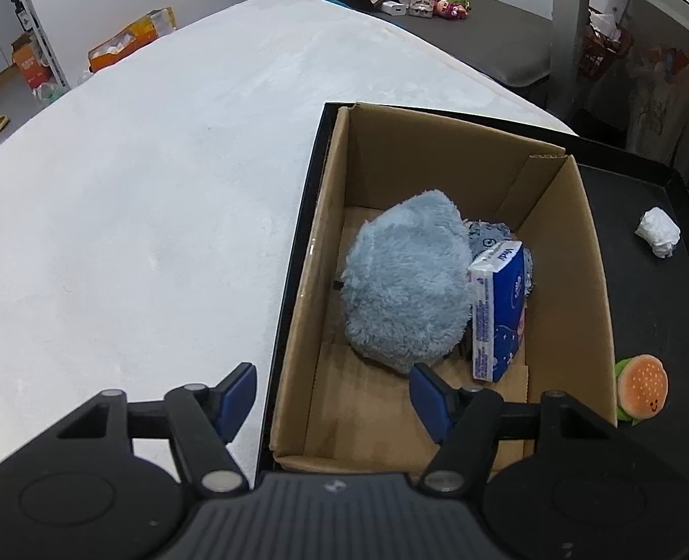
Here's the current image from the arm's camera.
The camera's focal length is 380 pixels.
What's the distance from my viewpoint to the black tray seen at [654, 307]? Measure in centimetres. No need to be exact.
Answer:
26 centimetres
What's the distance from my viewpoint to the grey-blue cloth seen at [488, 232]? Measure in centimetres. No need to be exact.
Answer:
26 centimetres
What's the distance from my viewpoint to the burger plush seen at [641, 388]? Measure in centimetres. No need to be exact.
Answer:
20 centimetres
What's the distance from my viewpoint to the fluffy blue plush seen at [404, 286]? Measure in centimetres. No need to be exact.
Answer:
18 centimetres
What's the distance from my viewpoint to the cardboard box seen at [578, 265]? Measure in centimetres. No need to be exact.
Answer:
19 centimetres
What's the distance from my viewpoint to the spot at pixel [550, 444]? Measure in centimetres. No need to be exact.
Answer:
7 centimetres
